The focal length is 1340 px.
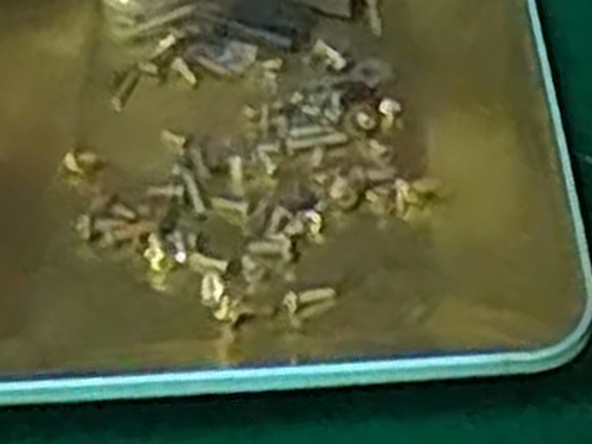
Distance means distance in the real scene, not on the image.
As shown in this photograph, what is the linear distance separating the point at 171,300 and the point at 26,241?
0.053 metres

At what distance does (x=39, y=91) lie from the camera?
54.4cm

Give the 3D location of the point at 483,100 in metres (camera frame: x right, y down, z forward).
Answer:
(0.064, -0.042, 0.459)

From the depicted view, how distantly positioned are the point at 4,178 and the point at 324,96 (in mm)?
115

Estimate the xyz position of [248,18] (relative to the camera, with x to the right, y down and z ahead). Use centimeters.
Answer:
(-1.8, -7.9, 52.4)

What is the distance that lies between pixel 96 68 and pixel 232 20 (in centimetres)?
5.5

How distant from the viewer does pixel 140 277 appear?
441 millimetres

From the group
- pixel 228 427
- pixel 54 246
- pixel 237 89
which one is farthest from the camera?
pixel 237 89

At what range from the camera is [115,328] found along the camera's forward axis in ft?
1.364

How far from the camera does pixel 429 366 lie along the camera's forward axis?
35.3 centimetres

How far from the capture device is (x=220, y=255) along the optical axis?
44.0 cm

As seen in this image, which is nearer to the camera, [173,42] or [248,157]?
[248,157]

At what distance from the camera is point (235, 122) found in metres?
0.483

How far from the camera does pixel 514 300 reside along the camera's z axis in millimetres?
399

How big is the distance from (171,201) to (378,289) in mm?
78

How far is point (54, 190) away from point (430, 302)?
14.2cm

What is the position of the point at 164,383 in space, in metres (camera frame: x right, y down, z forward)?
(-0.035, 0.043, 0.356)

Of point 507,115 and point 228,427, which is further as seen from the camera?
point 507,115

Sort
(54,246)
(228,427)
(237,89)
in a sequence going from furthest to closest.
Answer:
1. (237,89)
2. (54,246)
3. (228,427)

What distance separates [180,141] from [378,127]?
0.231ft

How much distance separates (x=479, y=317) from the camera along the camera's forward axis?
399 mm

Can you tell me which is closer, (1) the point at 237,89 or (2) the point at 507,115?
(2) the point at 507,115

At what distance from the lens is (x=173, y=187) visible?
1.481 ft
